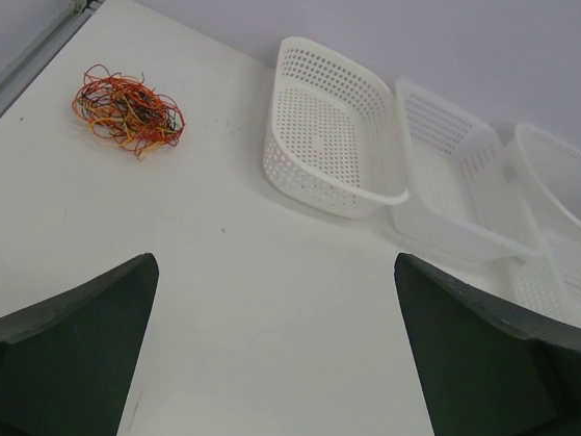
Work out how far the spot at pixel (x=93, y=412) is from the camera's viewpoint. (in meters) 0.099
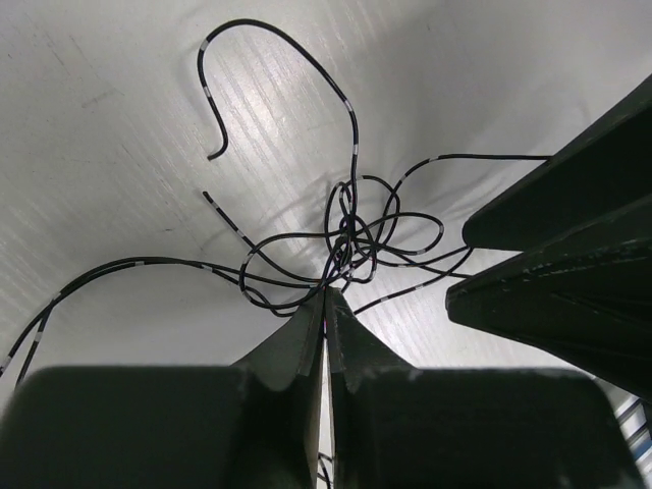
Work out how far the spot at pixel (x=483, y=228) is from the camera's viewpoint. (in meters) 0.151
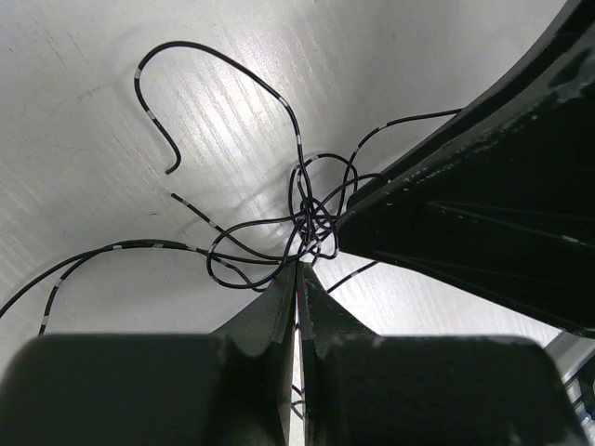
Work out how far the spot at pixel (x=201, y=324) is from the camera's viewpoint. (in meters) 0.149
